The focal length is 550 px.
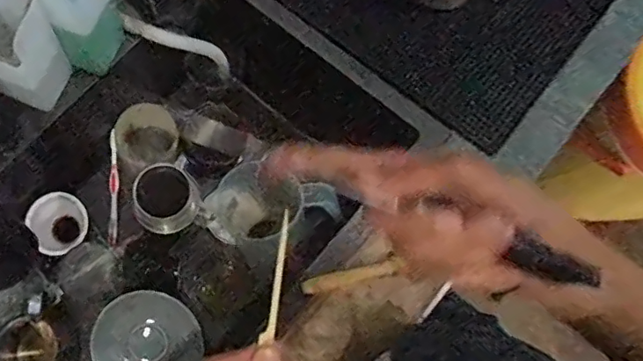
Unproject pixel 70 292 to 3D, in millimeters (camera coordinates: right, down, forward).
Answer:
(-371, 168, 767)

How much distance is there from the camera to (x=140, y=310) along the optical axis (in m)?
0.750

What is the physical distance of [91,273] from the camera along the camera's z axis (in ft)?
2.617

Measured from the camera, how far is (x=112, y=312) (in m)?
0.735

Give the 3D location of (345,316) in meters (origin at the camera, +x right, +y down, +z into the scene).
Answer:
(0.019, 0.148, 0.633)

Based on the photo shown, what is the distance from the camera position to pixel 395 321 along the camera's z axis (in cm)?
63.8

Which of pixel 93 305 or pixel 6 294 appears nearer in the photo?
pixel 6 294

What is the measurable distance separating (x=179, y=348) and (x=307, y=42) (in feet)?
1.482

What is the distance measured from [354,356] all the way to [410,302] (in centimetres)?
8.3

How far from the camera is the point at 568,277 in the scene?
380mm

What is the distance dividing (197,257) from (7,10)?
1.382 ft

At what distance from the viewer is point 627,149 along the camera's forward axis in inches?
38.29

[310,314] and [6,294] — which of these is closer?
[310,314]

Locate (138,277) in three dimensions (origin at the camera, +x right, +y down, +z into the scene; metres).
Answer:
(-0.261, 0.139, 0.757)

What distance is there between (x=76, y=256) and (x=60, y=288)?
53 mm

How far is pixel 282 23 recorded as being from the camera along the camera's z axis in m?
0.719

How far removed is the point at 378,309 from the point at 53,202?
453 mm

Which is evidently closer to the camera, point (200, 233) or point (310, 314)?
point (310, 314)

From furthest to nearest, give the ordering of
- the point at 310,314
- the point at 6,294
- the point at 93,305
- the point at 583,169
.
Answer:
the point at 583,169 → the point at 93,305 → the point at 6,294 → the point at 310,314

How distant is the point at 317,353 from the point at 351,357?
35 millimetres

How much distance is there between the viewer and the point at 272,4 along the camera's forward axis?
718 millimetres

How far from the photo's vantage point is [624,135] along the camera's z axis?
960 mm

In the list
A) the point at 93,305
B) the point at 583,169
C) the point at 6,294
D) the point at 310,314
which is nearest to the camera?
the point at 310,314
